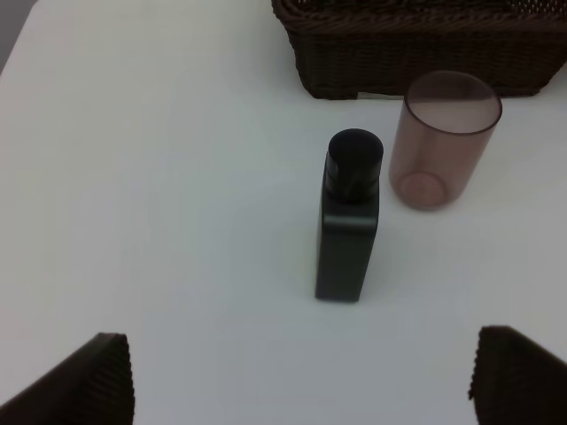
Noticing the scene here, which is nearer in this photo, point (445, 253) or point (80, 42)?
point (445, 253)

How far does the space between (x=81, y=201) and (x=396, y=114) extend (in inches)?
11.25

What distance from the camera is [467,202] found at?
440 mm

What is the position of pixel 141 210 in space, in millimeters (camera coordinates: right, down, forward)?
(-117, -4, 430)

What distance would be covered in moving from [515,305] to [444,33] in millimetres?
216

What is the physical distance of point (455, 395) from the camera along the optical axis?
34.6cm

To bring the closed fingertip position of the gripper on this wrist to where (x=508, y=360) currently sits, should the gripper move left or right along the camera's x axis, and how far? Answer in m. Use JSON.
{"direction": "right", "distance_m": 0.040}

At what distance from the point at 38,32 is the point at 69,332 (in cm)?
35.0

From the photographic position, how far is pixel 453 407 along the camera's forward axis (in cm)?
34.1

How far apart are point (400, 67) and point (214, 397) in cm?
30.9

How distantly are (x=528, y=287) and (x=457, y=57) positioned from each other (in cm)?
19.9

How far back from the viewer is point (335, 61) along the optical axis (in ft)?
1.51

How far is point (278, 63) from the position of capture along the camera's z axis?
1.772ft

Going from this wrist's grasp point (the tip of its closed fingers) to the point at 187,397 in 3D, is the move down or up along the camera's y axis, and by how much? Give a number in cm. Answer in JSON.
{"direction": "down", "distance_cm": 8.5}

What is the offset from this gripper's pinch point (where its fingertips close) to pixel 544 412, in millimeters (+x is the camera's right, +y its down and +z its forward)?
(41, 4, -30)

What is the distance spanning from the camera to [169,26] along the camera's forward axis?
573mm

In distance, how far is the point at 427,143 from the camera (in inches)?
14.72

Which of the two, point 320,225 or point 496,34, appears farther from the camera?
point 496,34

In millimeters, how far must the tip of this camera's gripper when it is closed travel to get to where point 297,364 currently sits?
243

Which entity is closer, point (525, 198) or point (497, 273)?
point (497, 273)

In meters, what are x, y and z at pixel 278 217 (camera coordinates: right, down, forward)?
(-0.007, 0.002, 0.429)

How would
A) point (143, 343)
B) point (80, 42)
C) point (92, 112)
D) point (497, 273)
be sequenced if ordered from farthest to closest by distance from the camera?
point (80, 42) → point (92, 112) → point (497, 273) → point (143, 343)

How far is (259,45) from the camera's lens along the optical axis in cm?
55.6

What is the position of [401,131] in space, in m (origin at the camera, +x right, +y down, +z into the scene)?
(0.084, -0.062, 0.396)

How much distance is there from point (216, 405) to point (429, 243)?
19.7 cm

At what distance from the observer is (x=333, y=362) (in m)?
0.36

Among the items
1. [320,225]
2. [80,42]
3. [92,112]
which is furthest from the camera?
[80,42]
